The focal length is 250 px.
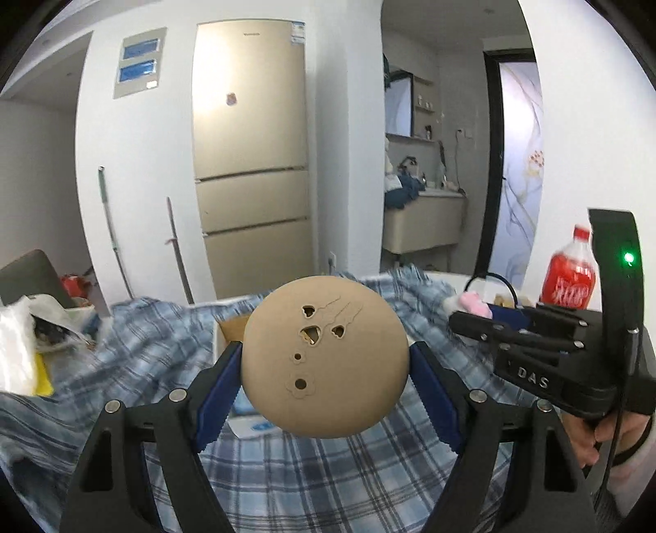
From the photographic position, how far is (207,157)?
2.975 ft

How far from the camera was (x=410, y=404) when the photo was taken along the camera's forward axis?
26.3 centimetres

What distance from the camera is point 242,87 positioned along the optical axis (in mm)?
825

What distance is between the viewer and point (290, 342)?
4.15 inches

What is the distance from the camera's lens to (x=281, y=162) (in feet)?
3.448

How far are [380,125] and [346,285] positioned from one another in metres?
1.445

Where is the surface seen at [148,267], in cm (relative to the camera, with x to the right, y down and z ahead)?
(-121.0, -6.2, 138.8)

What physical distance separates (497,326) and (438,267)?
2.447 m

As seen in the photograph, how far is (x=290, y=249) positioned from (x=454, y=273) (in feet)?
5.569

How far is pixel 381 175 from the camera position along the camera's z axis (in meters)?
1.370

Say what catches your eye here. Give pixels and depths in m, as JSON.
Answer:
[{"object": "plaid cloth", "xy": [328, 484], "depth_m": 0.177}]

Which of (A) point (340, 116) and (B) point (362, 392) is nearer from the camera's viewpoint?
(B) point (362, 392)

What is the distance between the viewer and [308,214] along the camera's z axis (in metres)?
1.206

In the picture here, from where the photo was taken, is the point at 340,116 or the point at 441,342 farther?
the point at 340,116

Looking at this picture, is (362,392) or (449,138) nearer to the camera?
(362,392)

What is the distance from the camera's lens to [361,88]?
1100 millimetres

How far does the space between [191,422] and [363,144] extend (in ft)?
4.732

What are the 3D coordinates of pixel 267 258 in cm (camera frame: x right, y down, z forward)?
(-29.4, -9.1, 120.9)
